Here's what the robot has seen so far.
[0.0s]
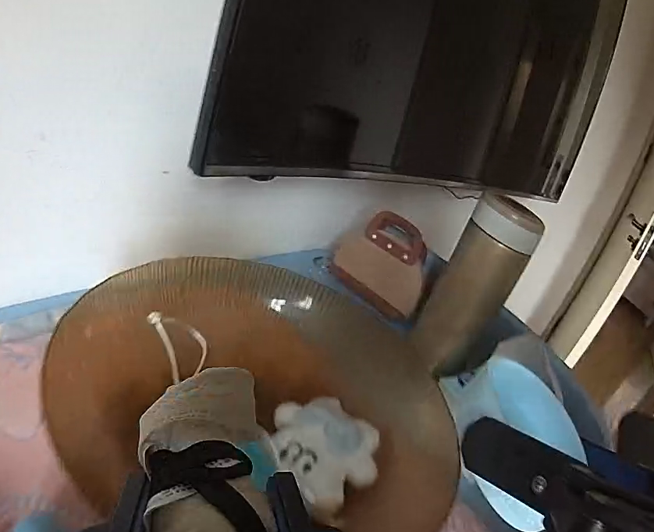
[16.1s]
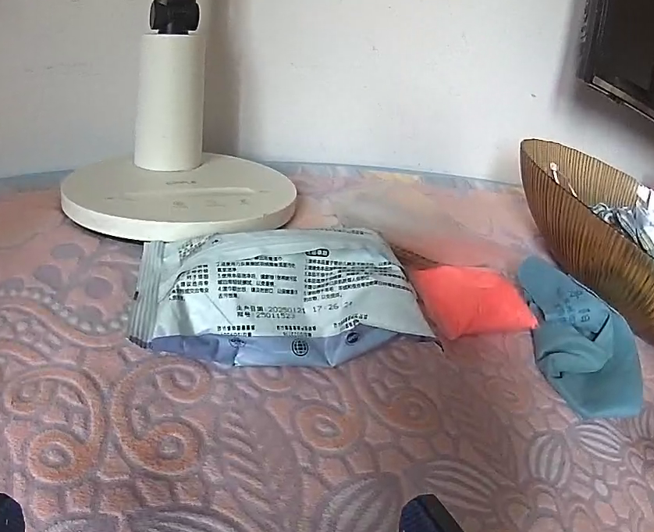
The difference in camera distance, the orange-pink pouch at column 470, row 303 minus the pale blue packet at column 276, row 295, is 5 cm.
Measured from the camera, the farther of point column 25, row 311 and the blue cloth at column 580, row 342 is the blue cloth at column 580, row 342.
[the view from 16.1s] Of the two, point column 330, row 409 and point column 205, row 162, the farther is point column 205, row 162.
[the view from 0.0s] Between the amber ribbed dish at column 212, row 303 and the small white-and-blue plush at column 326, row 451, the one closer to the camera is the small white-and-blue plush.
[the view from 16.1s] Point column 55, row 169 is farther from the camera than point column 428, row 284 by 10 cm.
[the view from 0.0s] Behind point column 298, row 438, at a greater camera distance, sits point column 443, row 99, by 18 cm.
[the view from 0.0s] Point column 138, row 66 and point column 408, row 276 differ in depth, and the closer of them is point column 138, row 66.
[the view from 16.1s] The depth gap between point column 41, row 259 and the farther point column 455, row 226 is 14 cm.
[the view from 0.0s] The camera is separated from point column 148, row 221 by 43 cm.
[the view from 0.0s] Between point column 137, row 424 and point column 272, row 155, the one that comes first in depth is point column 137, row 424.
